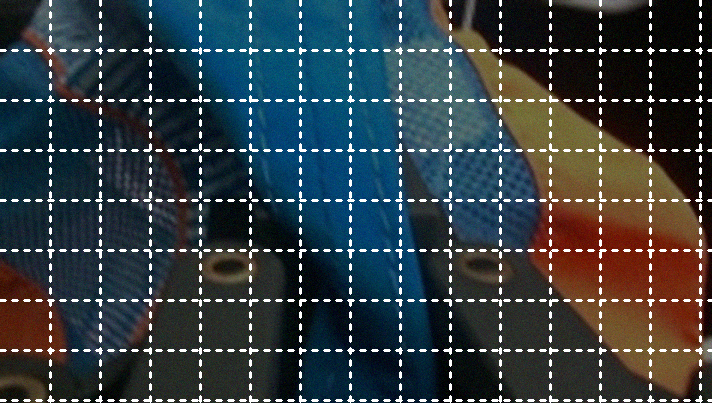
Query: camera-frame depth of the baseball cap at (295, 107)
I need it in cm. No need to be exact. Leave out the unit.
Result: 9
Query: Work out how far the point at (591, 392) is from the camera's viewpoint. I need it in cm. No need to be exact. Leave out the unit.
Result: 6
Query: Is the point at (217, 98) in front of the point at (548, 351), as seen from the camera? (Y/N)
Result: N.
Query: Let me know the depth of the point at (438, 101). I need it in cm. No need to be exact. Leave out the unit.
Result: 13
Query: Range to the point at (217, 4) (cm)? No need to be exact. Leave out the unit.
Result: 9
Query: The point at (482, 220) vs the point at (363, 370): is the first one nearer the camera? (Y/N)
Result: N.
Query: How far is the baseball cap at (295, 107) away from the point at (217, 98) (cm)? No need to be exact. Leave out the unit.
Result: 1
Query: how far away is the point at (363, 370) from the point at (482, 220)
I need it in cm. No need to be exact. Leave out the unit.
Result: 5
